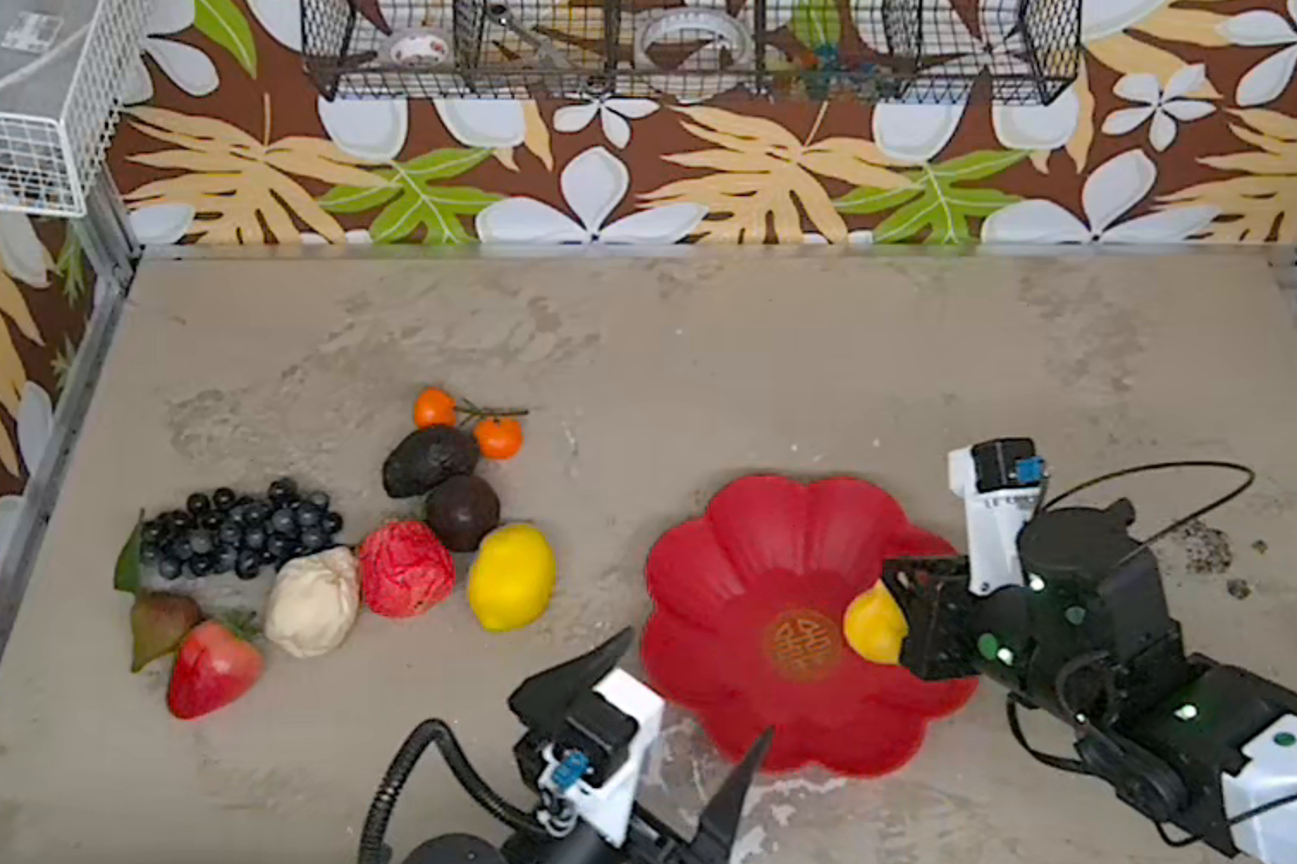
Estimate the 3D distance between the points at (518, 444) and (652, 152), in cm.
30.7
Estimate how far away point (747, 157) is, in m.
1.175
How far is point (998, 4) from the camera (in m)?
1.010
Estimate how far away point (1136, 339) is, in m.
1.166
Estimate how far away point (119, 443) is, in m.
1.099
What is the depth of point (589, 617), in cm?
98.2
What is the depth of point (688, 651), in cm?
93.9
